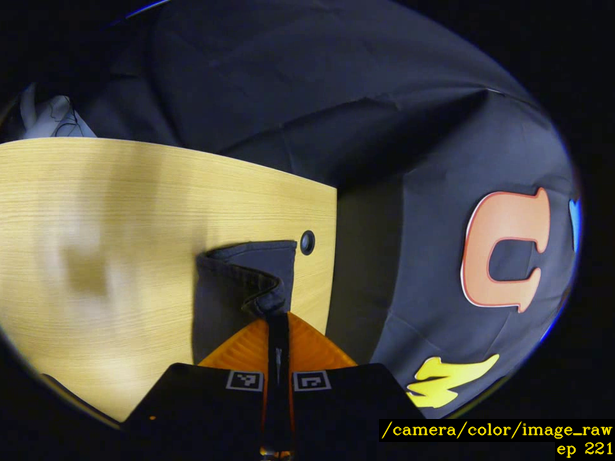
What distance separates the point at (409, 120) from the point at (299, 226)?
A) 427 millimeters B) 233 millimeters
A) 427 millimeters
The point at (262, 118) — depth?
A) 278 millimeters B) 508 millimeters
B) 508 millimeters
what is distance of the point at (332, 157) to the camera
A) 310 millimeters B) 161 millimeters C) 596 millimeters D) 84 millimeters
C) 596 millimeters
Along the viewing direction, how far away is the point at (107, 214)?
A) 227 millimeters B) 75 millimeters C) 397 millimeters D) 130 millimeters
D) 130 millimeters
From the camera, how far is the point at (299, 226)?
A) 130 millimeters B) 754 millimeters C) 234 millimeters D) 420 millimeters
D) 420 millimeters
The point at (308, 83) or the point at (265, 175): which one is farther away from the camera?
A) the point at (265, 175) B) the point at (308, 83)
B) the point at (308, 83)
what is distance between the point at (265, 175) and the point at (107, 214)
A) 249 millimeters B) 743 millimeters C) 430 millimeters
A) 249 millimeters
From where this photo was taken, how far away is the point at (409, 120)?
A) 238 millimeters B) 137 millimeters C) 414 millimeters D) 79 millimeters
C) 414 millimeters
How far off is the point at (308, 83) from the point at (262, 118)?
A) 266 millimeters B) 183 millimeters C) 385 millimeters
B) 183 millimeters
